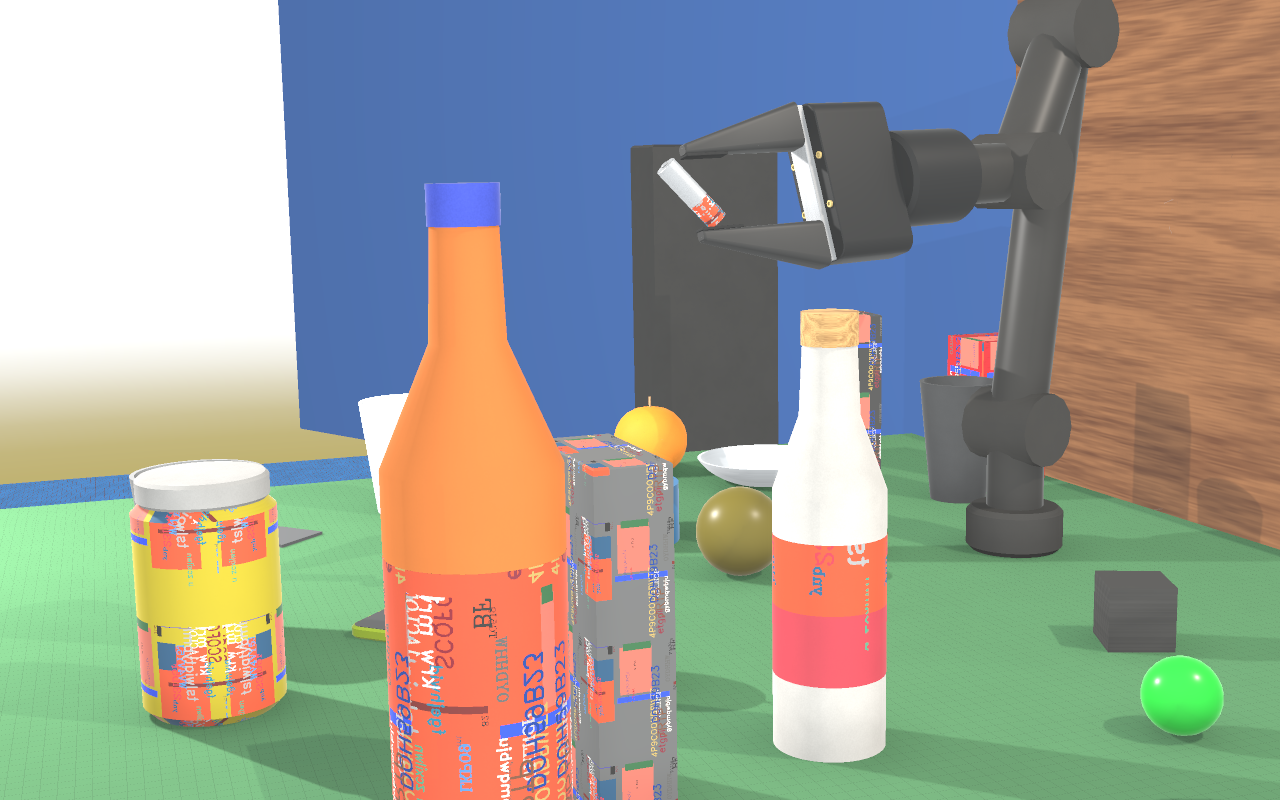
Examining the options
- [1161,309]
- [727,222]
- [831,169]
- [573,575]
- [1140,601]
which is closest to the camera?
[573,575]

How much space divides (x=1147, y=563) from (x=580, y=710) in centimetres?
60.8

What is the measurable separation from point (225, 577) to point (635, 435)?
697mm

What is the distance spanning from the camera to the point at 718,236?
0.975 metres

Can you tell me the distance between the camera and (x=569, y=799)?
639 millimetres

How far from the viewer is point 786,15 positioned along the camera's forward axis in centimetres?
423.9

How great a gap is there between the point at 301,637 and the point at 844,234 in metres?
0.451

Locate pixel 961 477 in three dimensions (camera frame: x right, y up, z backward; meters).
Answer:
(0.289, -0.070, -1.369)

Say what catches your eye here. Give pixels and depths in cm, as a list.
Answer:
- block (1135,611): 94.9 cm

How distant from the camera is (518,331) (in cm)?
515.1

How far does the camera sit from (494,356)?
1.988 feet

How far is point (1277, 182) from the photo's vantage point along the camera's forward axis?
53.45 inches

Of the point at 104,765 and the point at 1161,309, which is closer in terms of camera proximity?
the point at 104,765

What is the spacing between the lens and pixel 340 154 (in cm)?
570.0

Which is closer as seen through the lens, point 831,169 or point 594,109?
point 831,169

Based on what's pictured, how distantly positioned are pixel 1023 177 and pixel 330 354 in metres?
5.018

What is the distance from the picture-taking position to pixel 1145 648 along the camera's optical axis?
95.2 centimetres

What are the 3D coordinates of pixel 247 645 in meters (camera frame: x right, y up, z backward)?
(-0.220, -0.137, -0.852)
